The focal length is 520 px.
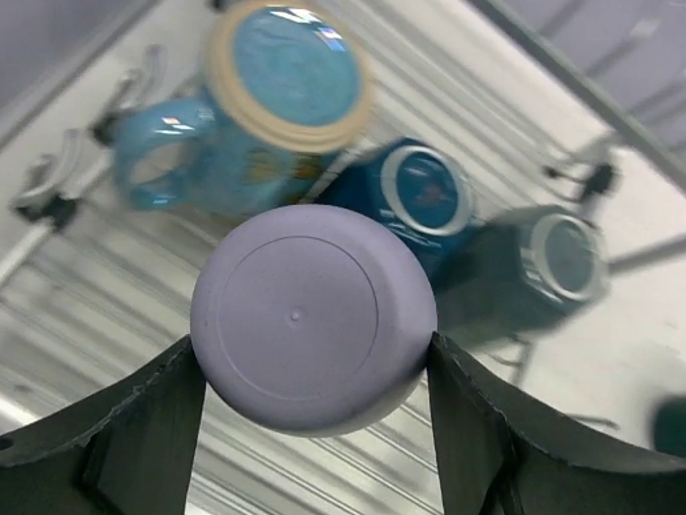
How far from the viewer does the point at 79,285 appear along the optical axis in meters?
0.327

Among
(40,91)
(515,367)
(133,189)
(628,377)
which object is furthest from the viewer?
(628,377)

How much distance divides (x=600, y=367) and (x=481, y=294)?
249 mm

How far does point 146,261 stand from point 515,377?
11.90 inches

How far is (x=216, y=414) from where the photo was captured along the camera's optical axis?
332mm

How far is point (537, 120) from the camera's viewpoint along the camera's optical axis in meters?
0.535

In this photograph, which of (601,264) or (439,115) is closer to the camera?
(601,264)

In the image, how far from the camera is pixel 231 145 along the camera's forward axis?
24.0 cm

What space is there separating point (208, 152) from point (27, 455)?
205 mm

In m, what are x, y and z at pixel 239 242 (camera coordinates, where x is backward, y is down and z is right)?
(-0.130, -0.004, -0.026)

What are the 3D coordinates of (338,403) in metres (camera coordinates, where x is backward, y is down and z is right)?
(-0.122, 0.035, -0.001)

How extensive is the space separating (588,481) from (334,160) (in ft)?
0.714

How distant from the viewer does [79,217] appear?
340 mm

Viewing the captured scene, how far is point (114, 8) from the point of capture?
0.418m

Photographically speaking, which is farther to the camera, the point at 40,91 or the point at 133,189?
the point at 40,91

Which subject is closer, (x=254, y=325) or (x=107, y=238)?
(x=254, y=325)

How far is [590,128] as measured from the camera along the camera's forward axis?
1.848 feet

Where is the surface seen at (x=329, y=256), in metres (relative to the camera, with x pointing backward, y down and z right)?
(-0.128, 0.000, -0.003)

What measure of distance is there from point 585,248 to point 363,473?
20.9 centimetres

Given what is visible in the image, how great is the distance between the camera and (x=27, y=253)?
284 mm

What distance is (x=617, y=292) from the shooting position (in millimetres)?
503

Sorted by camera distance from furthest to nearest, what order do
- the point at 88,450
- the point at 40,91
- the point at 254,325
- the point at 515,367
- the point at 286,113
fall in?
the point at 515,367
the point at 40,91
the point at 286,113
the point at 254,325
the point at 88,450

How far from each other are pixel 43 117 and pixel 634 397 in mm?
537
